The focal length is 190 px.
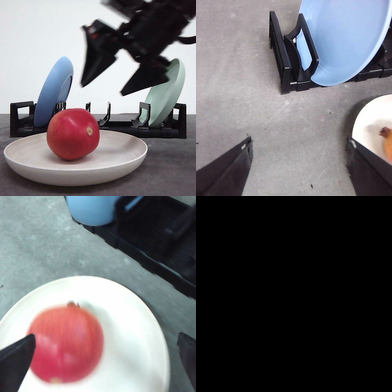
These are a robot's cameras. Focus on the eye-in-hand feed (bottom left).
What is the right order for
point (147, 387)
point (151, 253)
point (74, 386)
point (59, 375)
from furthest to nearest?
1. point (151, 253)
2. point (74, 386)
3. point (147, 387)
4. point (59, 375)

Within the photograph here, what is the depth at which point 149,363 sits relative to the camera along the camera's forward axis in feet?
0.656

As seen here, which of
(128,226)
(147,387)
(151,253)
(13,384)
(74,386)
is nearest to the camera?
(13,384)

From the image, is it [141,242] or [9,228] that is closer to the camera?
[141,242]

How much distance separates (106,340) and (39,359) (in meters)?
0.089

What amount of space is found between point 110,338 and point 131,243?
5.11 inches

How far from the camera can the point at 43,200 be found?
14.24 inches

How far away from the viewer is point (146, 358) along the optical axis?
20.5 centimetres

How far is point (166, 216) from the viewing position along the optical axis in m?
0.271

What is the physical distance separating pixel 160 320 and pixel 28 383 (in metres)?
0.168

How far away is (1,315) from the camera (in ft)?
0.893

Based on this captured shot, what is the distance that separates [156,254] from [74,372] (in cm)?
16.1

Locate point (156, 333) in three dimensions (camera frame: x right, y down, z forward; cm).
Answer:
(6.2, 4.2, 20.3)

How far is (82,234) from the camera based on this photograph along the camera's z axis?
0.310 meters

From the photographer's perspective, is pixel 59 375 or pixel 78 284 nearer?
pixel 59 375

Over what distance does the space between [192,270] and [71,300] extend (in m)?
0.153

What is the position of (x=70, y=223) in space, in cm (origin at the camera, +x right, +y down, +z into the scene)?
(-4.5, -11.8, 32.5)

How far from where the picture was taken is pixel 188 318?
22.4 centimetres

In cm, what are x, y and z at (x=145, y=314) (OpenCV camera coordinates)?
(5.3, 2.3, 21.4)

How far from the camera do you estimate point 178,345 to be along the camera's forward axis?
112 millimetres

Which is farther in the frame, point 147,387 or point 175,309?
point 175,309

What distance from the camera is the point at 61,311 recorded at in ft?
0.618

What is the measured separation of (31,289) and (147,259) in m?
0.168
